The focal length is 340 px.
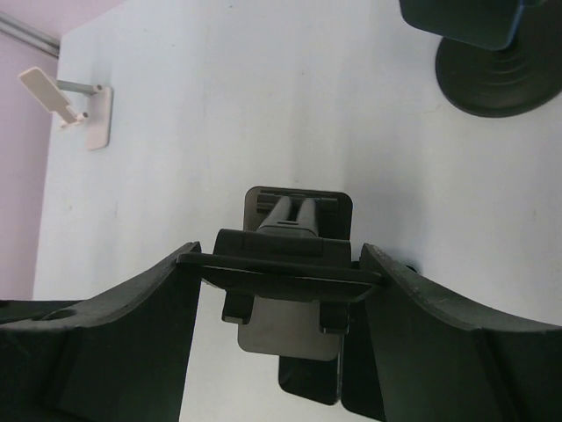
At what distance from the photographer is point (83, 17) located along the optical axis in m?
0.663

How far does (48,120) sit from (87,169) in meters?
0.239

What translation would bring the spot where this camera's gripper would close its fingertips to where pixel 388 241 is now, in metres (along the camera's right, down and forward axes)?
(0.102, 0.010, 0.186)

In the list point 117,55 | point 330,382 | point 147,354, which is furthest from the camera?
point 117,55

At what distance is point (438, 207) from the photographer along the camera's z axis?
0.316 meters

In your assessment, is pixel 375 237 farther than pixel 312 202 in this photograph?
Yes

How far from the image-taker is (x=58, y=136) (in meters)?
0.685

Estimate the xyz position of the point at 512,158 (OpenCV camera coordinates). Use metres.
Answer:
(0.195, -0.047, 0.291)

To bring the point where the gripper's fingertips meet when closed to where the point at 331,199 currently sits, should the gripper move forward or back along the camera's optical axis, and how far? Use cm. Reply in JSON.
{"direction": "forward", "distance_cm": 6.9}

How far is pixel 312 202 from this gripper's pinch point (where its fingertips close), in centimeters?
6.1

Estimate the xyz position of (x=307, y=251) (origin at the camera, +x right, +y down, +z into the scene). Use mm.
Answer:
(9, 15, 131)

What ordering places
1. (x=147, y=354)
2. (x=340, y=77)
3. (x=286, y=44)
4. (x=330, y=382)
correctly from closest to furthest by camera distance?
(x=147, y=354) < (x=330, y=382) < (x=340, y=77) < (x=286, y=44)

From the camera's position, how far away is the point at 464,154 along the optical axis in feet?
1.017

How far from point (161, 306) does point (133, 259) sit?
0.470 metres

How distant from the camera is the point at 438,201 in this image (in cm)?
31.7

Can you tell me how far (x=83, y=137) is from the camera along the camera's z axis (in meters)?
0.636

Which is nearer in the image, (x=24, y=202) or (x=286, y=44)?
(x=286, y=44)

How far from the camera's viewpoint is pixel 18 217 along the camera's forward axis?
692mm

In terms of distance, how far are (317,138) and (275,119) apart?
6.6cm

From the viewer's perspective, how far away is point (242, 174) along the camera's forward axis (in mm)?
435

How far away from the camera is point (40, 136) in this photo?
73.0cm

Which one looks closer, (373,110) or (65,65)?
(373,110)

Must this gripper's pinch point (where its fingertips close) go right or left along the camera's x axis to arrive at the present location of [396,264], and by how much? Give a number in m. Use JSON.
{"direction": "right", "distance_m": 0.039}

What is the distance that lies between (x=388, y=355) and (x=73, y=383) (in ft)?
0.291

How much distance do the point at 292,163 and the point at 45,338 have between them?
360 mm

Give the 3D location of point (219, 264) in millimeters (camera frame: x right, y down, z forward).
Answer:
(-20, 16, 108)

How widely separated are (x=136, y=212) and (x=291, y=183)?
0.902ft
